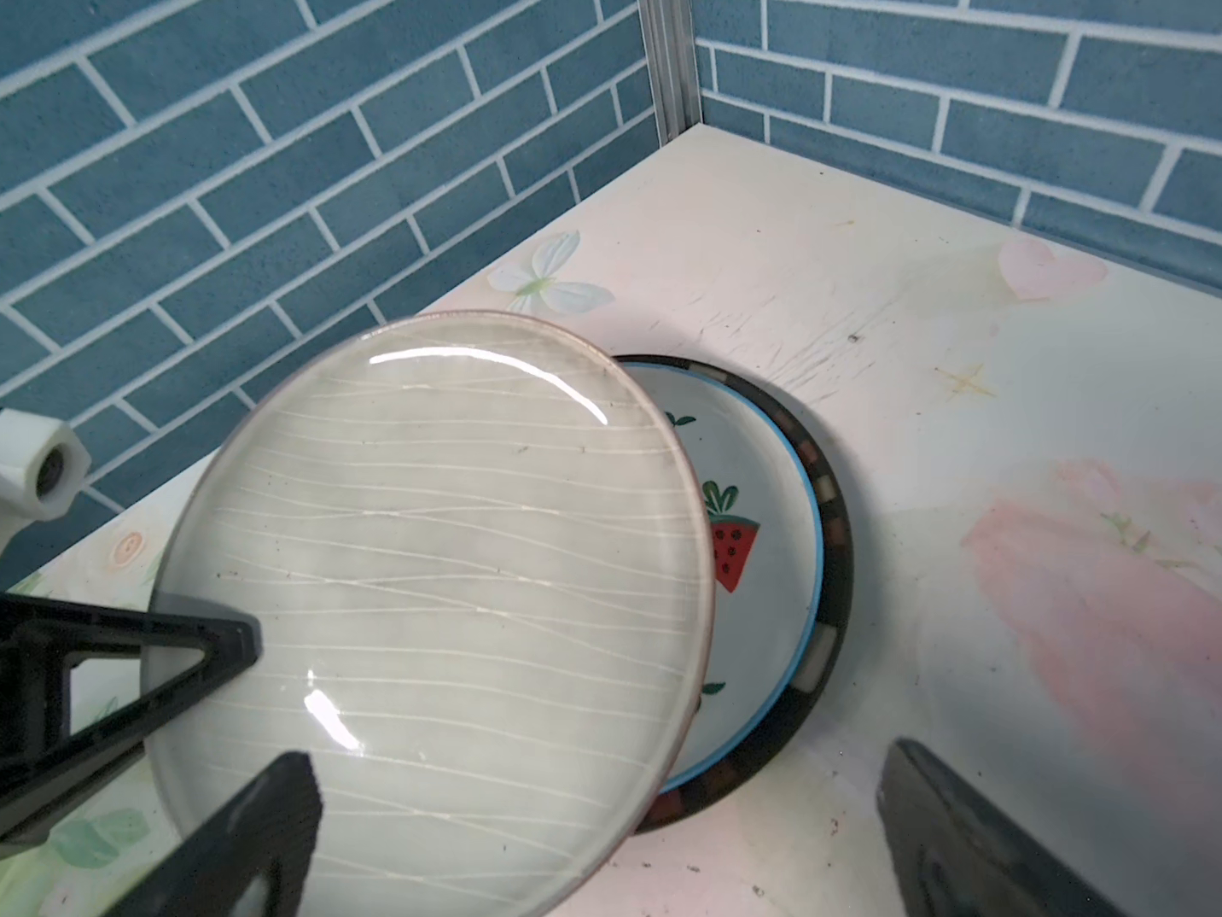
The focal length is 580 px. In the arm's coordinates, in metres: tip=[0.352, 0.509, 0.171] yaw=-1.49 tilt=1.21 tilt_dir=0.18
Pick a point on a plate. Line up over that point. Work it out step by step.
Plate: pixel (448, 519)
Going straight down, the gripper lands at: (690, 893)
Gap right in the image ≈ -0.066 m
Gap up in the image ≈ 0.099 m
Image right, in the arm's axes = (cos(yaw), sin(yaw)) = (cos(-1.49), sin(-1.49)) = (0.081, -0.997)
Image up, in the arm's axes = (-sin(yaw), cos(yaw)) = (0.997, 0.081)
Move = gap right * image right + gap up * image up = -0.066 * (0.081, -0.997) + 0.099 * (0.997, 0.081) = (0.093, 0.074) m
New position = tip + move = (0.352, 0.509) + (0.093, 0.074) = (0.445, 0.583) m
Distance to move = sqrt(0.093^2 + 0.074^2) = 0.119 m
Already lined up (within 0.02 m)? 0.119 >= 0.02, so no
